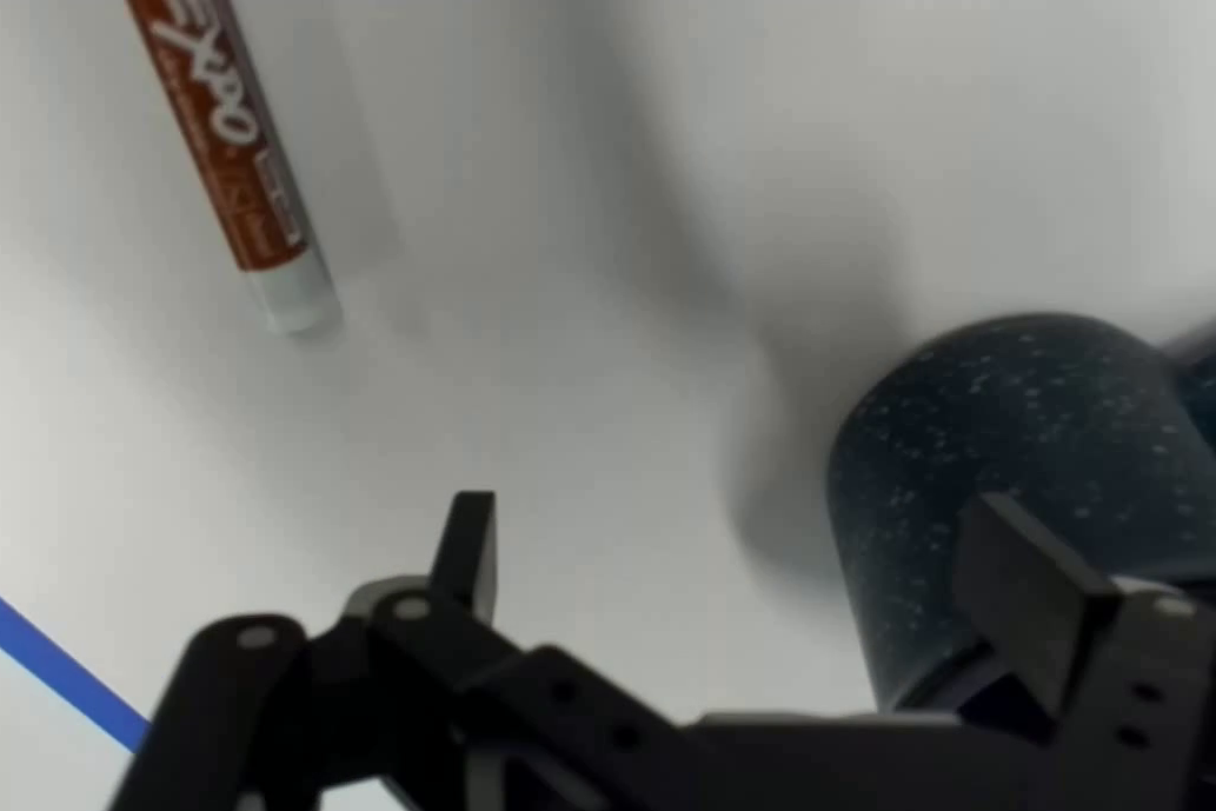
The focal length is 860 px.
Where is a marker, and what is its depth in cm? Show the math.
Location: (233, 154)
Opposite edges: (198, 174), (280, 139)
Size in the image = √((280 − 198)² + (174 − 139)²) = 89 px
Real size ≈ 2.0 cm
Depth = focal length × real size / size in the image = 860 × 2.0 / 89 = 19.3 cm
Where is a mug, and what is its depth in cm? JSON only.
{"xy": [1038, 436], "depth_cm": 18.4}
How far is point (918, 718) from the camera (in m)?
0.098
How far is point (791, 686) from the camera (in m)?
0.315
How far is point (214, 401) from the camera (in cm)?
24.8
